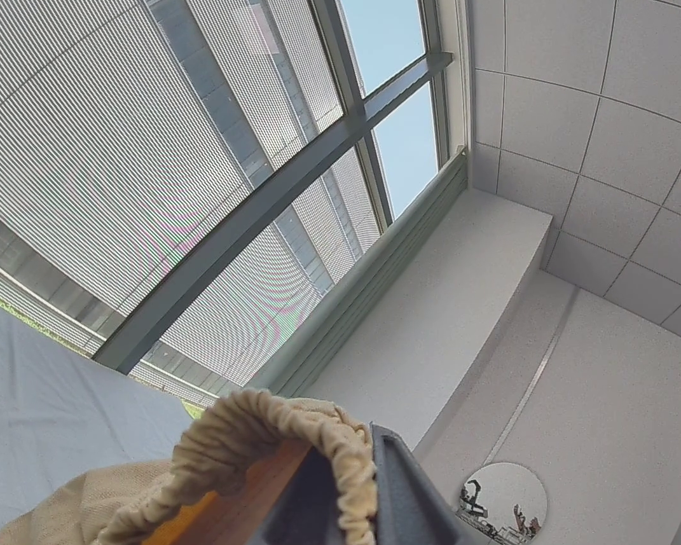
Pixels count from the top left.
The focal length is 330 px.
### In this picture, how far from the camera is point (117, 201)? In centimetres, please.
102.0 cm, roughly.

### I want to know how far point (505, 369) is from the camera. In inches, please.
Depth: 99.4 in.

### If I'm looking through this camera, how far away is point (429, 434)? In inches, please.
Estimated at 74.8 in.

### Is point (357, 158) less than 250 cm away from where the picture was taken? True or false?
true

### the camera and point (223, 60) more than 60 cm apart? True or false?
true

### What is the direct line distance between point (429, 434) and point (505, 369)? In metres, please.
About 1.055 m apart.

